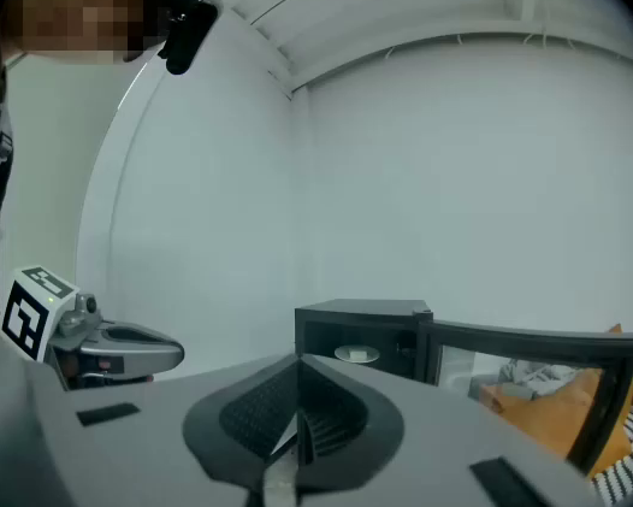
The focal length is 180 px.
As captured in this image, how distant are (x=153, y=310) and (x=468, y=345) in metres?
0.816

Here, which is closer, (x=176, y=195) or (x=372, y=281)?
(x=176, y=195)

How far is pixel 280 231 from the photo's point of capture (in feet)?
3.376

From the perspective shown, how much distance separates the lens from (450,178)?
77.2cm

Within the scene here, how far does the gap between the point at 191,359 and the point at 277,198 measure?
2.985ft

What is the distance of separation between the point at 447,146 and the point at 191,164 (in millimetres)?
1218

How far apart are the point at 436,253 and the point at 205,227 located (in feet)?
3.331

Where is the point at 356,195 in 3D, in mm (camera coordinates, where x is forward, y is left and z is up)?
(1001, -227, 326)

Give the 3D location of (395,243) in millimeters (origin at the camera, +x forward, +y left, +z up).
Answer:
(874, -391, 51)

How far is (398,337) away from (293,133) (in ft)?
4.752

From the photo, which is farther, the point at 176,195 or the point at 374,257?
the point at 374,257

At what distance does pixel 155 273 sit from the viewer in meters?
0.473

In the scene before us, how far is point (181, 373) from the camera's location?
18.38 inches

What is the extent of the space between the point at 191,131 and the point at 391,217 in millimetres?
1016

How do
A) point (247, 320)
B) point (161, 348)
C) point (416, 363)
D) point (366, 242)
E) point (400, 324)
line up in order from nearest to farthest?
point (161, 348)
point (416, 363)
point (400, 324)
point (247, 320)
point (366, 242)

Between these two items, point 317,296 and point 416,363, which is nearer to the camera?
point 416,363

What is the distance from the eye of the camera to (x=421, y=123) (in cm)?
86.0

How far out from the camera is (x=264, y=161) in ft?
3.200

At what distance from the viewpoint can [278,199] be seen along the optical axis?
104.5 cm

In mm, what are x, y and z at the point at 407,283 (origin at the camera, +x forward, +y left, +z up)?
(823, -438, -139)

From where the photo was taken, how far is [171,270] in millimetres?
520

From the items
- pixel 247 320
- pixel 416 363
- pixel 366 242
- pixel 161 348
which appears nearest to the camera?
pixel 161 348

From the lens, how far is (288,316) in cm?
98.6
